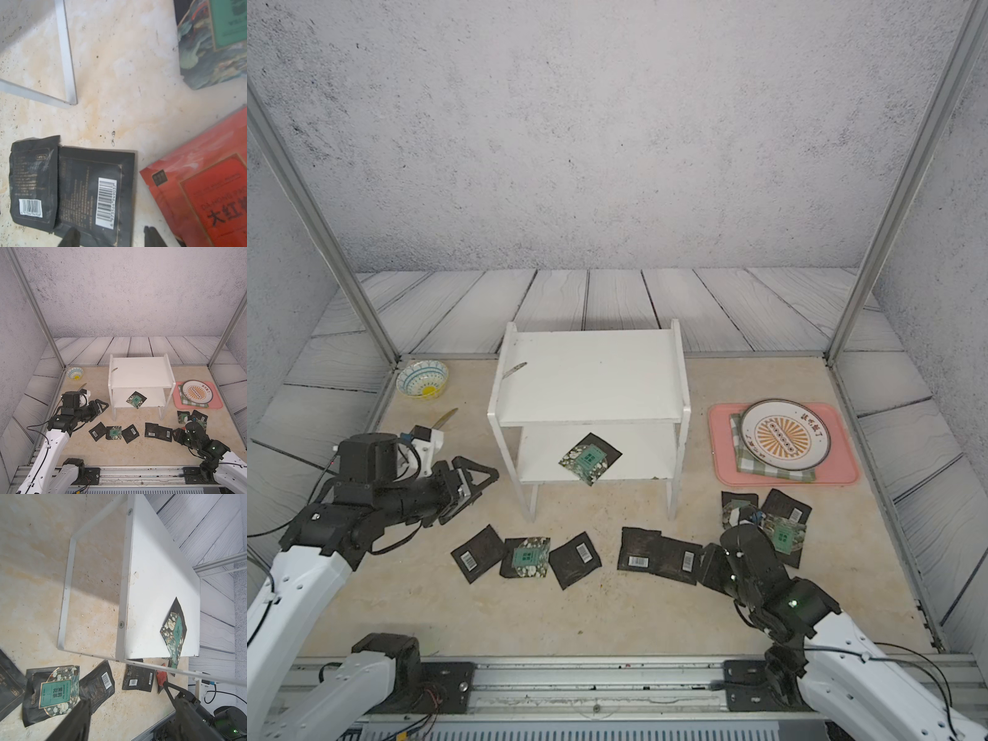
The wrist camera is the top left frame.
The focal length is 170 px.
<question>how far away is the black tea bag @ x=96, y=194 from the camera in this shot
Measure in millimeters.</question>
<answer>140 mm</answer>
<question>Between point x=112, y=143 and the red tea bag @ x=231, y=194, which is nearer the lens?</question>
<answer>The red tea bag @ x=231, y=194</answer>
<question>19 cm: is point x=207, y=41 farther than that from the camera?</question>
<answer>No</answer>
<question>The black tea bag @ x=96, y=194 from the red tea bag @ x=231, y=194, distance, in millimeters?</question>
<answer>93 mm</answer>
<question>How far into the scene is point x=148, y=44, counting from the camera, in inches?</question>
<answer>5.3 in</answer>
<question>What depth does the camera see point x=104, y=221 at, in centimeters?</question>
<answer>13.5 cm</answer>
